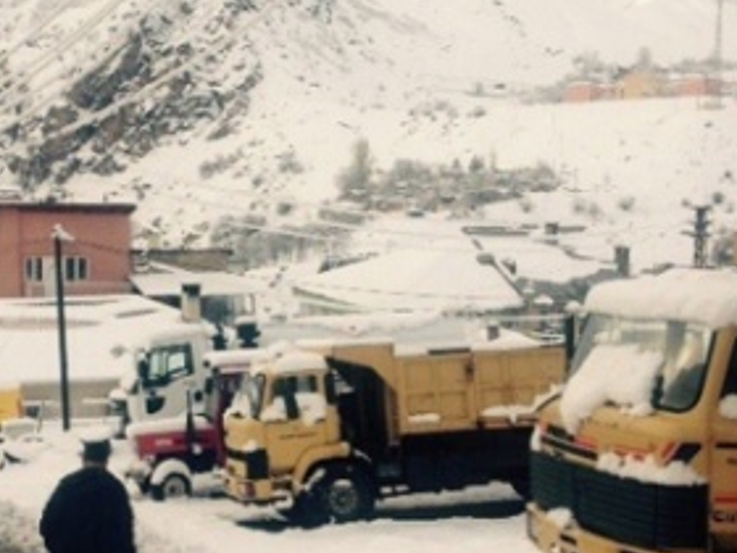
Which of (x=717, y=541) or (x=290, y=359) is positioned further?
(x=290, y=359)

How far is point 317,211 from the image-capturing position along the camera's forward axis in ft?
258

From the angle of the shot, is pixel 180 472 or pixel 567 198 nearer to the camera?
pixel 180 472

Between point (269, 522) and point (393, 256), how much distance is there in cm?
3116

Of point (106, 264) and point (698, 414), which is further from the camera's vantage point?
point (106, 264)

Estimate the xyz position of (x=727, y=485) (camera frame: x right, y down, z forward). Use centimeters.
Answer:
(304, 179, 1212)

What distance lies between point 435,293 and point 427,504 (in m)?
25.4

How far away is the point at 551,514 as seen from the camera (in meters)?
13.4

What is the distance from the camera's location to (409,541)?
60.8 feet

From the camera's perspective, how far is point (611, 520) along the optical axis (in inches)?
485

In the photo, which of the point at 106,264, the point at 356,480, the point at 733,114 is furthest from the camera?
the point at 733,114

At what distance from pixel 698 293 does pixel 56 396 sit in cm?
3906

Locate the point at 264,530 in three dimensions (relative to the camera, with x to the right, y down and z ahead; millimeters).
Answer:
(-1598, 3926, 21136)

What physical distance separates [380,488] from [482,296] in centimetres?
2678

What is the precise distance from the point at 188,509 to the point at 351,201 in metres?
54.5

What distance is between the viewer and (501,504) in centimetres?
2344

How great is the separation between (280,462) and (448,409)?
2945mm

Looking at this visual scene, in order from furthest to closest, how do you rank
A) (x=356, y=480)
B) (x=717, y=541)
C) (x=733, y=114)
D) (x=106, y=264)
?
(x=733, y=114)
(x=106, y=264)
(x=356, y=480)
(x=717, y=541)

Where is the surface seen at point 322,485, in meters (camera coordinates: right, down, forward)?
(-0.72, 3.29, 21.60)

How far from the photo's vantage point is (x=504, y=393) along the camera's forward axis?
75.7 feet

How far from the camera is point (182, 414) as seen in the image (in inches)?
1166

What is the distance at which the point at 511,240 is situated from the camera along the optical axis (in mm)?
60765

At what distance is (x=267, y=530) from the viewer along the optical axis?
69.5 feet
